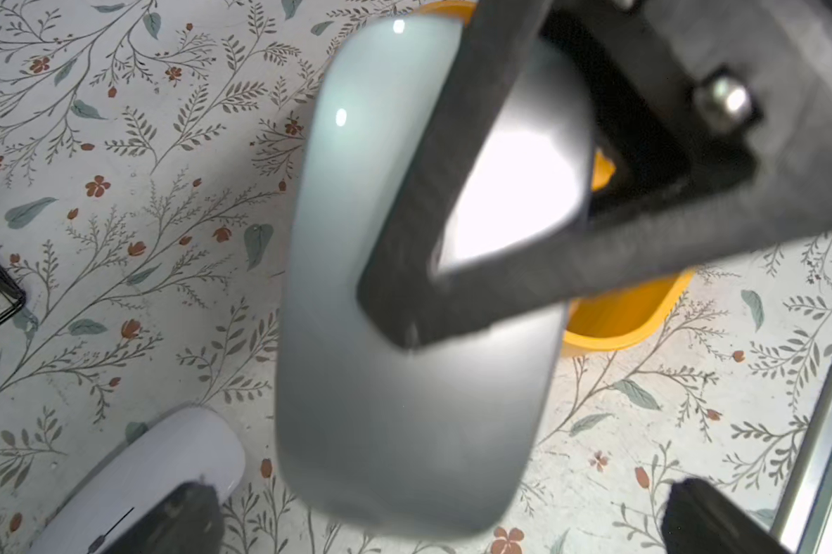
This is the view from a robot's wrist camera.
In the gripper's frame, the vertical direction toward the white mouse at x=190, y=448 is down.
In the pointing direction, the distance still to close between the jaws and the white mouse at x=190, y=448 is 11.6 cm.
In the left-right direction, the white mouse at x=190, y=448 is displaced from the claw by 13.2 cm left.
